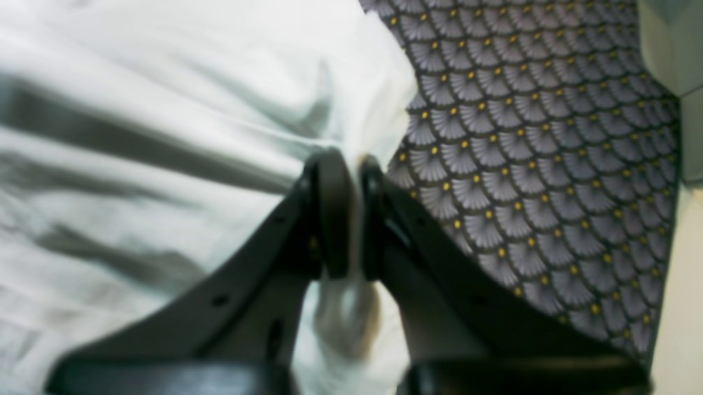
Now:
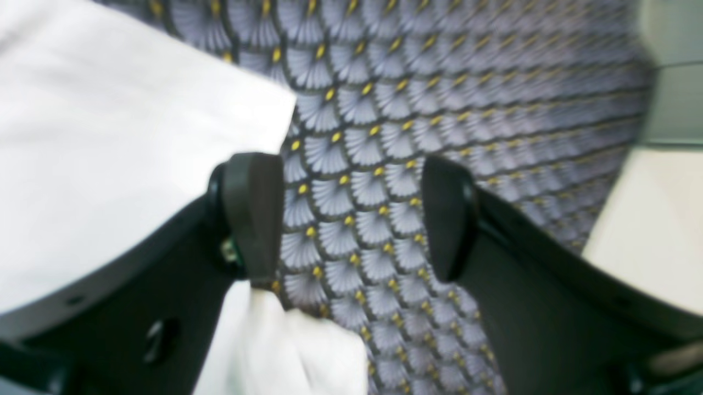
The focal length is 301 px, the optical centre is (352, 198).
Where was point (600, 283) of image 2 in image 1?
on the gripper
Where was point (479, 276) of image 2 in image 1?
on the gripper
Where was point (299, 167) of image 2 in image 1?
hidden
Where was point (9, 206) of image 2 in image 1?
out of view
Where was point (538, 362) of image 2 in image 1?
on the gripper
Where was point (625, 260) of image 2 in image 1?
out of view
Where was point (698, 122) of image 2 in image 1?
out of view
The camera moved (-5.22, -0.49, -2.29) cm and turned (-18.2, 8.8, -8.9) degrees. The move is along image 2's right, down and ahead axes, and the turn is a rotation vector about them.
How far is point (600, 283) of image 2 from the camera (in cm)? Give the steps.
Match in image 1: it moves with the camera, so can't triangulate
Estimated depth ~ 5.5 cm
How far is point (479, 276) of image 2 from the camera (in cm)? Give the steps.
Match in image 1: it moves with the camera, so can't triangulate
Estimated depth ~ 8.2 cm
